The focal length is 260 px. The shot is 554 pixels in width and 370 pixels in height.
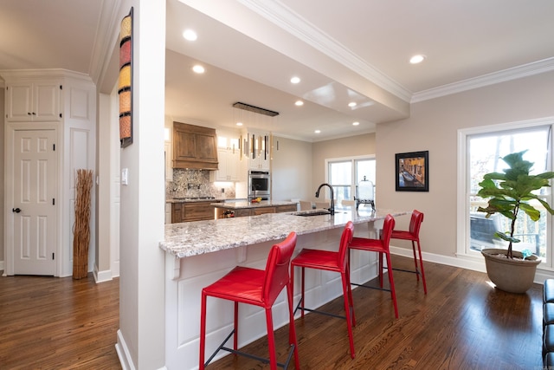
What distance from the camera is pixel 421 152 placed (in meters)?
4.23

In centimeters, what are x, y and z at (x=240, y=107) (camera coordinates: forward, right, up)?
(482, -69, 144)

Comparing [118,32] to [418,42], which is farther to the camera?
[418,42]

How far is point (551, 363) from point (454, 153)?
11.3 ft

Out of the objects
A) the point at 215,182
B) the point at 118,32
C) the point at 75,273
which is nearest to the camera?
the point at 118,32

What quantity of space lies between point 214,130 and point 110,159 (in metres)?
3.15

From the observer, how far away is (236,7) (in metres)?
2.02

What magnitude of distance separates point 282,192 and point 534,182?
5.46 m

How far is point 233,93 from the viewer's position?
13.7 ft

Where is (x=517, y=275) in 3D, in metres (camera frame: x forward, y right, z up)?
(2.89, 2.68, -1.01)

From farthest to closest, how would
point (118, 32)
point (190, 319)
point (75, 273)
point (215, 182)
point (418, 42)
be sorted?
point (215, 182), point (75, 273), point (418, 42), point (118, 32), point (190, 319)

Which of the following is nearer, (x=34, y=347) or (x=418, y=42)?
(x=34, y=347)

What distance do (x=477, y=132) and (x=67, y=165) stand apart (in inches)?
225

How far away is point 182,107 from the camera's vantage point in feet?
16.2

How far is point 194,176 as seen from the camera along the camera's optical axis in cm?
628

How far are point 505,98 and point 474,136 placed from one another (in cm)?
58

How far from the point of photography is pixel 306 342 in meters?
2.00

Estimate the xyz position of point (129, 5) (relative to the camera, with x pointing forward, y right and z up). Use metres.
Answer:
(1.73, -0.99, 1.20)

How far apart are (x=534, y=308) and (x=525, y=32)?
9.02 feet

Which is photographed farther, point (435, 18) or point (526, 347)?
point (435, 18)

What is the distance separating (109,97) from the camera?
335cm

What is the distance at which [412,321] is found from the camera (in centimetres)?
233

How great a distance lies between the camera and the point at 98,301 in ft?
8.87
